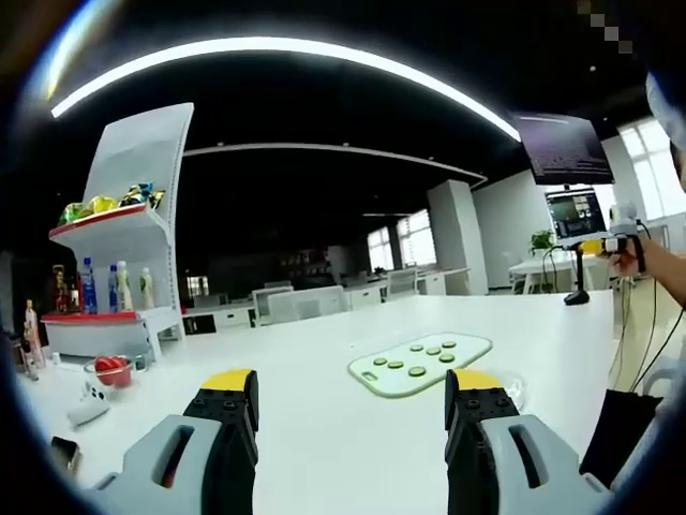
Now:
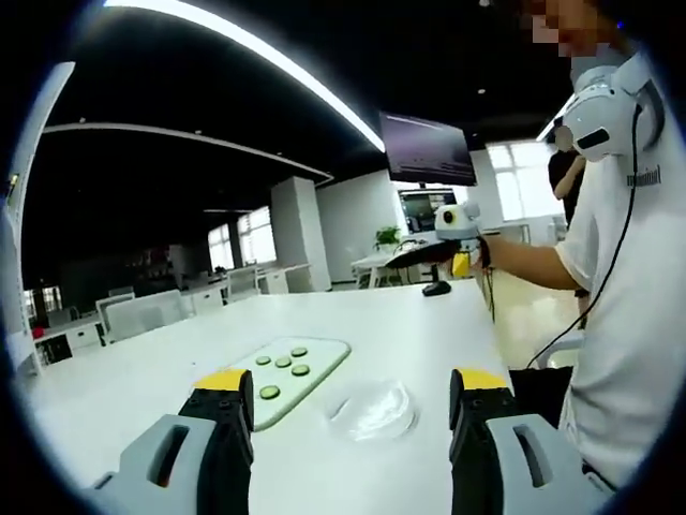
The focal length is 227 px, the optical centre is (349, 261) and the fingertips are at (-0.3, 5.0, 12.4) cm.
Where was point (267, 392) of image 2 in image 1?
[415, 371]
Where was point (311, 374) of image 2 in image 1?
[455, 362]
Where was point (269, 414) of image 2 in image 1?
[414, 386]
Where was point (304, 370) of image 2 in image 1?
[450, 358]
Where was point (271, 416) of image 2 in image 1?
[415, 388]
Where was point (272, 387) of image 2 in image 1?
[420, 368]
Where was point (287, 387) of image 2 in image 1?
[433, 369]
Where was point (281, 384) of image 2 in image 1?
[428, 366]
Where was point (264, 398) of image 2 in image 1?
[411, 375]
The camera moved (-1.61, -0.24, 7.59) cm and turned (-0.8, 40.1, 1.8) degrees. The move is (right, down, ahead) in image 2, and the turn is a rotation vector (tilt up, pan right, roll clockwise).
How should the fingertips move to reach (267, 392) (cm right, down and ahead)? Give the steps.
Same point in image 1: (415, 371)
Lens distortion: too large to triangulate
Estimated depth ≈ 27.7 cm
Right of the camera ≈ -12.0 cm
Down from the camera ≈ 19.1 cm
From the fingertips = (right, down, depth) − fingertips = (-12.0, 19.1, 27.7) − (-0.3, 5.0, 12.4) = (-11.7, 14.1, 15.3) cm
If I closed now, would that point be between the fingertips? no
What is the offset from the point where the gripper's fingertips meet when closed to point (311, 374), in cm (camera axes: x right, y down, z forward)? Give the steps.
Same point in image 1: (455, 362)
Lens distortion: significant, but it mostly cancels in the depth
With the camera's turn undone = (455, 362) rotated by (0.8, -40.1, -1.8) degrees = (291, 351)
Parallax in y = 351 − 374 = -23 px
Pixels from centre = 351 − 261 = 90 px
Depth = (focal length × move down − pixels from centre × move ahead) / parallax = (227 × (-0.24) − 90 × 7.59) / (-23) = (-54.48 − 683.1) / (-23) = -737.58 / (-23) = 32.1 cm
Right of the camera ≈ -6.0 cm
Down from the camera ≈ 17.7 cm
From the fingertips = (right, down, depth) − fingertips = (-6.0, 17.7, 32.1) − (-0.3, 5.0, 12.4) = (-5.7, 12.7, 19.7) cm
If I closed now, would that point be between the fingertips? no
